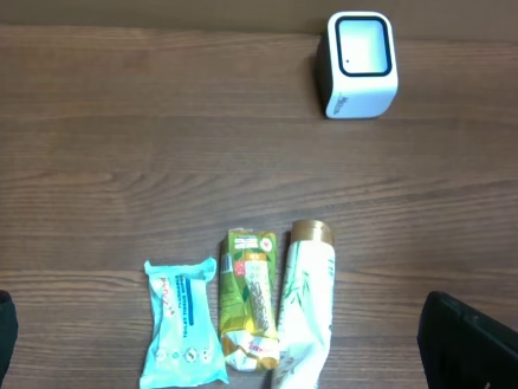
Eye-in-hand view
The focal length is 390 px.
Operator: Move the end effector until it points at the teal packet near 183,364 — how far in each direction, sideways and vertical?
Robot: 0.026 metres left, 0.250 metres down
Operator: What is the forward (approach-axis) distance from the jaw tips to the teal packet near 183,364?
Robot: ~0.179 metres
